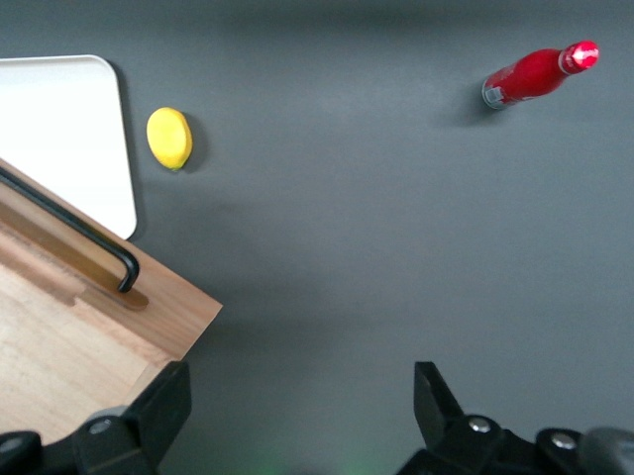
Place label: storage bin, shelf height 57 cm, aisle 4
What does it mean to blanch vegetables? Boil briefly, then cool in ice water.
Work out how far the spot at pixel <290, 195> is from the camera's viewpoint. Around 58.1 cm.
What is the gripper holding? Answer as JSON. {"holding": null}
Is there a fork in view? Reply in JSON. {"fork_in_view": false}
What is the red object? It is a small red bottle.
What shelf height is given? The shelf height given is 57 cm.
